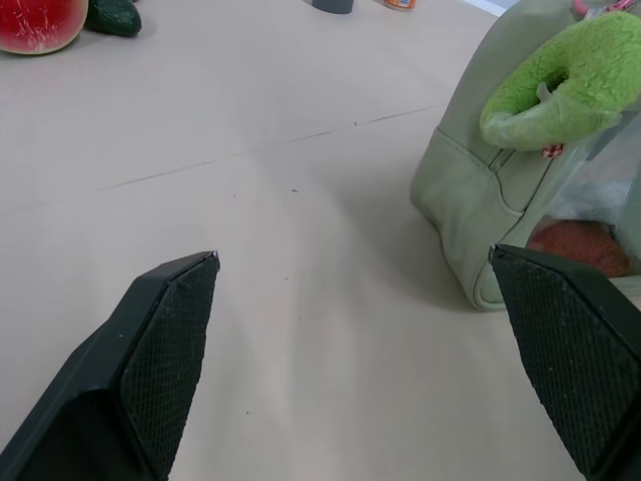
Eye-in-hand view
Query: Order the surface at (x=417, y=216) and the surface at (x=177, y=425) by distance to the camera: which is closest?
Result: The surface at (x=177, y=425)
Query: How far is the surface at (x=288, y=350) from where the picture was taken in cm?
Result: 19.1 centimeters
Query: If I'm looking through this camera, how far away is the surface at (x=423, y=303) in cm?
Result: 22.8 centimeters
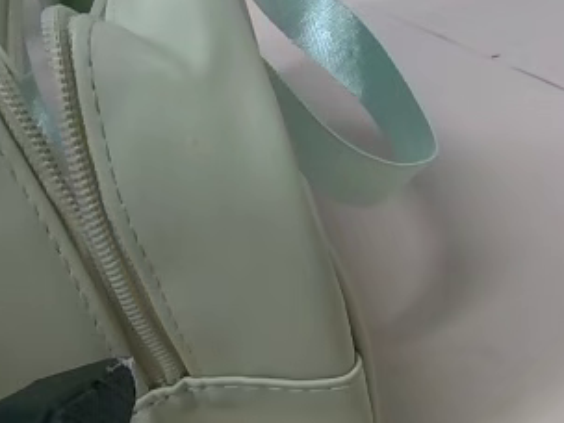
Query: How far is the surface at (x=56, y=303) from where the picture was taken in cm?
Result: 13.2 centimeters
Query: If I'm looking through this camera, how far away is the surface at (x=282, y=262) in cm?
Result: 13.6 centimeters
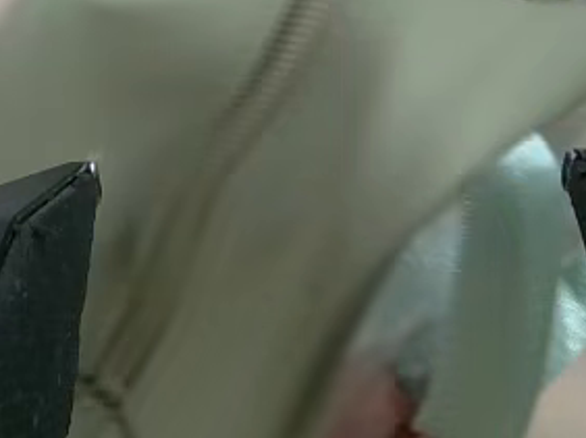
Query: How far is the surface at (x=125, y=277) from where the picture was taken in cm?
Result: 13.2 centimeters
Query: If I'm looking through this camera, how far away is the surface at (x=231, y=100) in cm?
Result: 12.3 centimeters
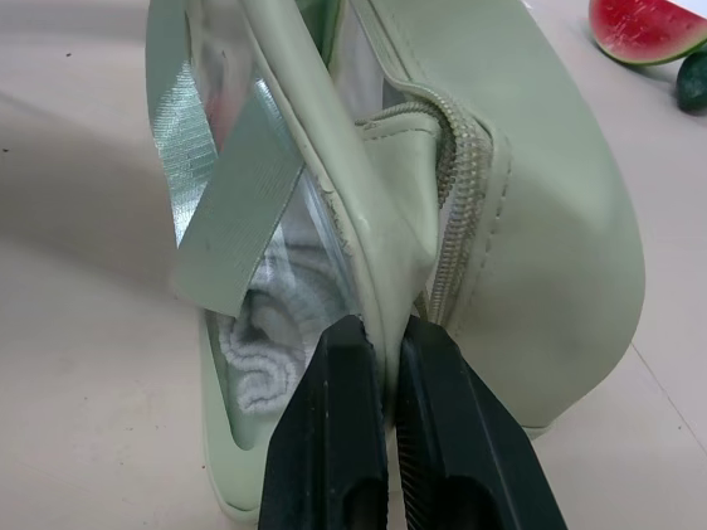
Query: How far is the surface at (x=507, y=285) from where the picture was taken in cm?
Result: 11.1 centimeters
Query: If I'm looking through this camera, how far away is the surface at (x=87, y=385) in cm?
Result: 17.6 centimeters
